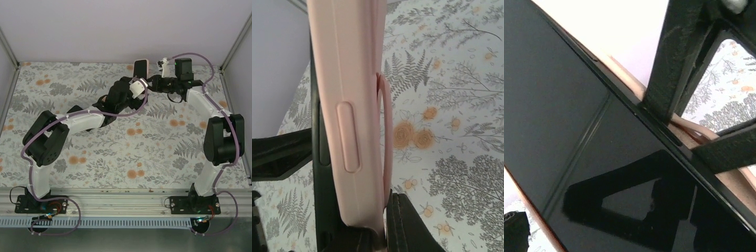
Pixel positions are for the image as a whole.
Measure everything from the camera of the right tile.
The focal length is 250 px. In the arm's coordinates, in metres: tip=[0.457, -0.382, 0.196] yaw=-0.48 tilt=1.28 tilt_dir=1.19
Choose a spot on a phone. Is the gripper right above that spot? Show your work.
Phone: pixel (538, 113)
Spot straight below the gripper: (642, 223)
Gap right in the image ≈ -0.027 m
Gap up in the image ≈ 0.029 m
Image right, in the arm's axes = (cos(yaw), sin(yaw)) = (cos(-0.48), sin(-0.48)) = (0.887, -0.462)
Image up, in the arm's axes = (-sin(yaw), cos(yaw)) = (0.462, 0.887)
Move = gap right · image right + gap up · image up = -0.027 · (0.887, -0.462) + 0.029 · (0.462, 0.887) = (-0.011, 0.038) m
Target = tip + move = (0.457, -0.382) + (-0.011, 0.038) = (0.446, -0.344) m
Distance to move = √((-0.011)² + 0.038²) = 0.040 m
Lined up (within 0.02 m)? 0.040 ≥ 0.02, so no
